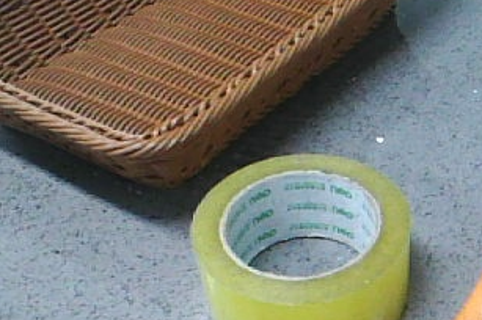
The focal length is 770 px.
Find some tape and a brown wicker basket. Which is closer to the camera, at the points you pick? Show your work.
Tape: pixel (322, 317), depth ≈ 35.9 cm
Brown wicker basket: pixel (134, 49), depth ≈ 58.9 cm
Compare the depths: 35.9 < 58.9
Answer: tape
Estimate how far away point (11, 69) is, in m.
0.569
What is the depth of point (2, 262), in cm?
45.2
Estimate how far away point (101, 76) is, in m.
0.564
